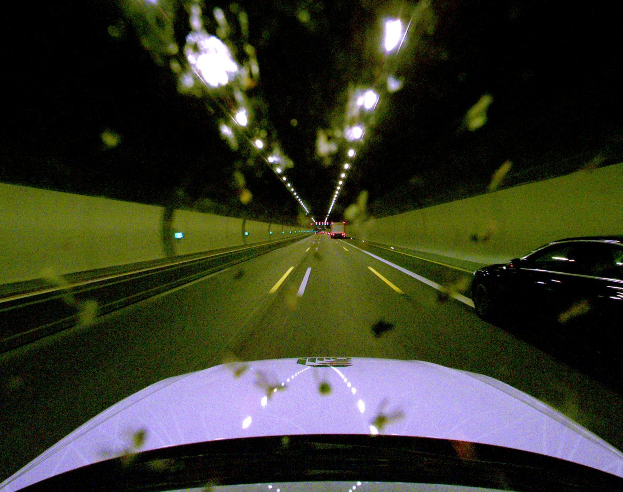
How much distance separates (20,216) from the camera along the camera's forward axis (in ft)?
35.9

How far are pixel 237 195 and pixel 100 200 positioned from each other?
17953mm

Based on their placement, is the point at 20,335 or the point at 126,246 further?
the point at 126,246

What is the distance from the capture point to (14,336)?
15.7 feet

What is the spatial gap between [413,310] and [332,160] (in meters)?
25.0

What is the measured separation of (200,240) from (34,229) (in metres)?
15.0

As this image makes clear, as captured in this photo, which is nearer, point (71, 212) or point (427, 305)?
point (427, 305)

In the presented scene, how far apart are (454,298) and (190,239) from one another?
20877mm

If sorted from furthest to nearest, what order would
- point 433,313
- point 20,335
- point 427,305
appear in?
1. point 427,305
2. point 433,313
3. point 20,335

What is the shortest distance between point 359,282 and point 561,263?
20.3 ft

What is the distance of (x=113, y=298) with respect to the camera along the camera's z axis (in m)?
7.00

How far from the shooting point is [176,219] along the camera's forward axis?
22255 millimetres

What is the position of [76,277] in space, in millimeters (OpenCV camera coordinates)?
(-8025, 1051, 11811)

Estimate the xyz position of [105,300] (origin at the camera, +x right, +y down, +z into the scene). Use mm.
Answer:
(-4018, 1054, 6749)

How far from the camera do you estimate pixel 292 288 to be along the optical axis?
361 inches

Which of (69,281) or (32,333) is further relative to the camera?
(69,281)

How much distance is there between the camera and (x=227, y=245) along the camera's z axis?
3331 centimetres

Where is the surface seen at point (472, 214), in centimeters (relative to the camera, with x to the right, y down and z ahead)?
(771, -151, 1575)

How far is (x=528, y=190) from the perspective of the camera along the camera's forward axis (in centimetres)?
1116

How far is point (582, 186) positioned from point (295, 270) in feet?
30.5

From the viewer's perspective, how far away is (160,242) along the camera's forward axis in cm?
2005

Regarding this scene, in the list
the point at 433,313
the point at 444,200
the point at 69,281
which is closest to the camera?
the point at 433,313

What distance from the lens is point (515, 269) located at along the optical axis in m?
4.93
